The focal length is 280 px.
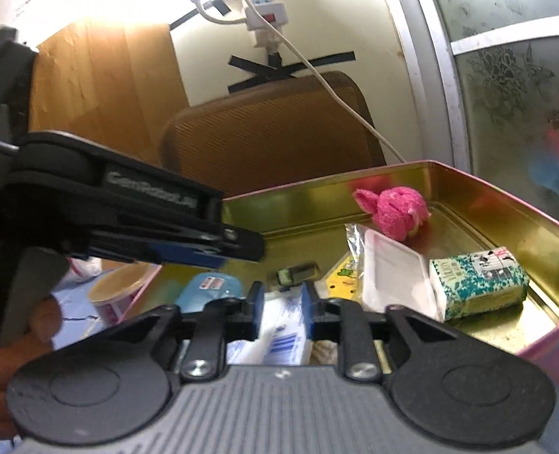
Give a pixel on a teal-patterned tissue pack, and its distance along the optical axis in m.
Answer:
(478,284), 0.155 m

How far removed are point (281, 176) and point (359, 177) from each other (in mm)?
141

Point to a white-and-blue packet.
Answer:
[283,329]

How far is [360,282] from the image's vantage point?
183 mm

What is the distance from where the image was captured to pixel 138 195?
3.28 inches

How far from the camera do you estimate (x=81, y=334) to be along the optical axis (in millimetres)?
258

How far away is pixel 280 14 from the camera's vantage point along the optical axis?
33.8 centimetres

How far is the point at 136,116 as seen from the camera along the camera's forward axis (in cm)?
42.8

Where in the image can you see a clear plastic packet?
(391, 276)

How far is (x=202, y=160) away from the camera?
1.427 feet

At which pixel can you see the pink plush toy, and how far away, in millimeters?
[394, 211], 270 millimeters

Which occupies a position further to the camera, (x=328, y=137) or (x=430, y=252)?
(x=328, y=137)

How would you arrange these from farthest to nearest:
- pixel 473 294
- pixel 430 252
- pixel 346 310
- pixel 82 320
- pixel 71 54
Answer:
pixel 71 54
pixel 82 320
pixel 430 252
pixel 473 294
pixel 346 310

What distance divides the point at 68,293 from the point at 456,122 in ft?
2.506

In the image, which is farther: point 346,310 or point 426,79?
point 426,79

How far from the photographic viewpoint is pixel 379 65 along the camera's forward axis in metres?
0.425

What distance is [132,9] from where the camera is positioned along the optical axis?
34.7 centimetres

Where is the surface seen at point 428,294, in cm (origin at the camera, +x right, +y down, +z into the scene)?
(10.9, 5.0, 18.0)

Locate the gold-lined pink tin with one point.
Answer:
[476, 191]

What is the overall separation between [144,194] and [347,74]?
0.461m

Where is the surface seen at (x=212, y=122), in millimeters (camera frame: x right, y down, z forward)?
(-109, -169, 421)

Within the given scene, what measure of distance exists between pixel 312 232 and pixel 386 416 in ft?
1.096
